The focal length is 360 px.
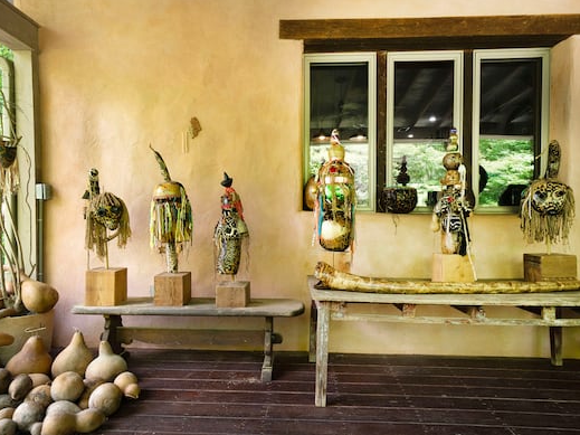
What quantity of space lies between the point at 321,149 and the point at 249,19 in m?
1.25

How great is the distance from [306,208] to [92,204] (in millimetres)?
1696

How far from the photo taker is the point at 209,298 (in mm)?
2937

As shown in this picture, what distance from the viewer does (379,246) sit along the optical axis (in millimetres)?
3016

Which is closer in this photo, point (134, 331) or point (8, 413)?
point (8, 413)

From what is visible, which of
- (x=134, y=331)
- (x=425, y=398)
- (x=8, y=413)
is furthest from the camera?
(x=134, y=331)

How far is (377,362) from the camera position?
2829 millimetres

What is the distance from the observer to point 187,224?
2674 millimetres

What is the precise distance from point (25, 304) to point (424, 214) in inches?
128

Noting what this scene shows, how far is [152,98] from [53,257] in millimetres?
1644

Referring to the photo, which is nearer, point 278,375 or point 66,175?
point 278,375

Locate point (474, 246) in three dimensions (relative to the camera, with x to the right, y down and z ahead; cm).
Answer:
(154, 24, 299)

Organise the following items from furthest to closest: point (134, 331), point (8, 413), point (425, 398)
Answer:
point (134, 331)
point (425, 398)
point (8, 413)

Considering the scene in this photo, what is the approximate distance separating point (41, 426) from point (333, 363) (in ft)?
6.24

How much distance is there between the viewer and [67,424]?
5.91ft

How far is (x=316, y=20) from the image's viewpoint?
117 inches

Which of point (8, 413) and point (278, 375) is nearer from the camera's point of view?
point (8, 413)

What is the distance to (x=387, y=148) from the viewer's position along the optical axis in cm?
316

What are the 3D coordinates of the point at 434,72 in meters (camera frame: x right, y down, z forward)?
(1.28, -1.29, 3.19)

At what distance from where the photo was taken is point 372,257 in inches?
119

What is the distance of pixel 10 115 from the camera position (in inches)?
116

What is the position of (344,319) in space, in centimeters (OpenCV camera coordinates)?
(33, 62, 218)

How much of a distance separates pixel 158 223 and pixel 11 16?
202cm
